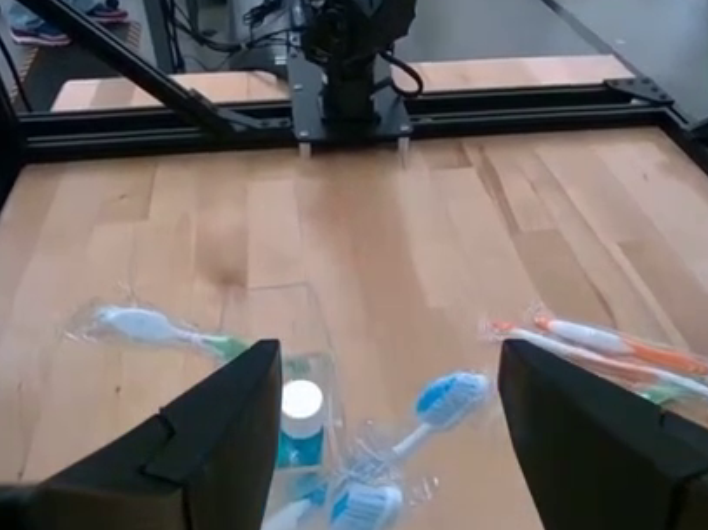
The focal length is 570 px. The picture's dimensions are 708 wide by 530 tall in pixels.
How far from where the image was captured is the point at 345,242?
50.0cm

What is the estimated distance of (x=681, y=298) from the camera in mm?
461

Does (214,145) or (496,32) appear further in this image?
(496,32)

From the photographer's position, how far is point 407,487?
0.343 meters

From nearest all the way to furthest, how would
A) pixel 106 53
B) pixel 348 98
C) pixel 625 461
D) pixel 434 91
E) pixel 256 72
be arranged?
pixel 625 461 < pixel 106 53 < pixel 348 98 < pixel 434 91 < pixel 256 72

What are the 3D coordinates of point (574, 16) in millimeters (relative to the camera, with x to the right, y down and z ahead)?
(1230, -1386, 3150)

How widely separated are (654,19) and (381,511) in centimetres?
369.0

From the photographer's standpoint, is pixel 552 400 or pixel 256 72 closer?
pixel 552 400

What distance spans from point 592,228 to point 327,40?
0.308m

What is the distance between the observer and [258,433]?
83 millimetres

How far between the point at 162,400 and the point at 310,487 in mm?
141

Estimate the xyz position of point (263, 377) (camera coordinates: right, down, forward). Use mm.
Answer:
(-14, 17, 85)

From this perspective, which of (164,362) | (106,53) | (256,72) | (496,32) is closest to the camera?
(164,362)

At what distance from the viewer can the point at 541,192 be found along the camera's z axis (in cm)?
56.1

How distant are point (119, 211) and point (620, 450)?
529mm

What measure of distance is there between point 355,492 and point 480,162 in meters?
0.488

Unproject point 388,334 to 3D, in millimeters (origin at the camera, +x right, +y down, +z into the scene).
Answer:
(26, 53, 428)

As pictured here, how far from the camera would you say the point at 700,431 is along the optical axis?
70mm

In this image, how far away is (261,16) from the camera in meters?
2.565

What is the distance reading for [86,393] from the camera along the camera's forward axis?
38.5 centimetres

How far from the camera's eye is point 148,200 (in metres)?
0.538

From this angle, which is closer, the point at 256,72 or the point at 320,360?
the point at 320,360

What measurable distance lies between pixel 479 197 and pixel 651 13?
3376 millimetres
